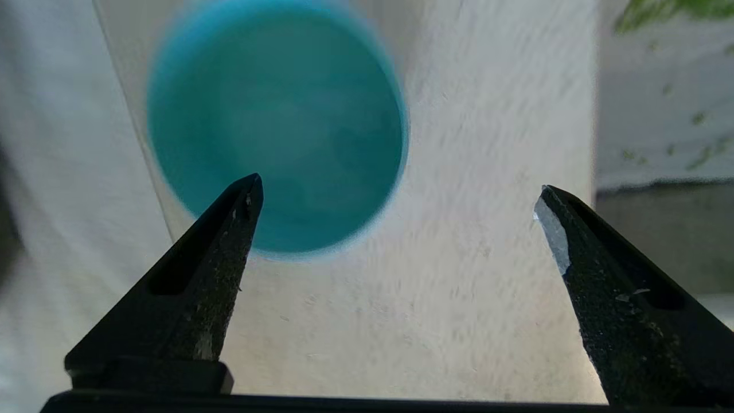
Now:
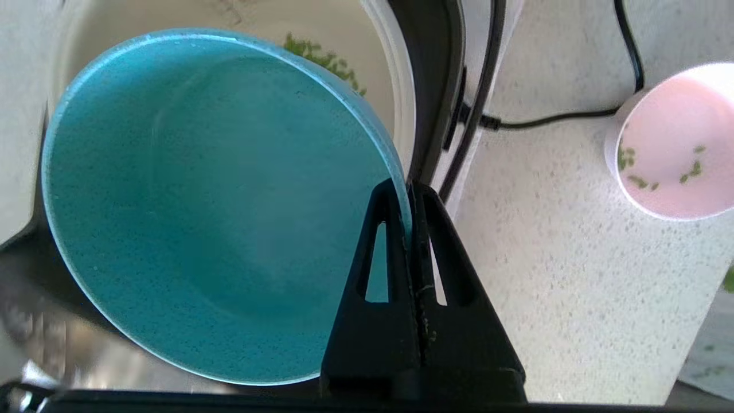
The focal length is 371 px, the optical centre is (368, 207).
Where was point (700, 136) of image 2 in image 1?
out of view
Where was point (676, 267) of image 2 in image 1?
out of view
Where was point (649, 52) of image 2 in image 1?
out of view
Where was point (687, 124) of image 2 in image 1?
out of view
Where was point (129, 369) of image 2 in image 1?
out of view
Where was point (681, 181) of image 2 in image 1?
out of view
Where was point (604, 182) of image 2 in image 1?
out of view
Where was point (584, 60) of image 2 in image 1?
out of view
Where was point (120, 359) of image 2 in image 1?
out of view
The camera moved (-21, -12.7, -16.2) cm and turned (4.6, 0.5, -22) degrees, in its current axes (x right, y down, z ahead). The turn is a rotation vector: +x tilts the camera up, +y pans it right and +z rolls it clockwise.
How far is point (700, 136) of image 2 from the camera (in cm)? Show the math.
Match in image 1: out of view, so can't triangulate
Estimated depth ≈ 31.3 cm
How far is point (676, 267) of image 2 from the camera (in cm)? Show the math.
Match in image 1: out of view, so can't triangulate
Estimated depth ≈ 33.7 cm
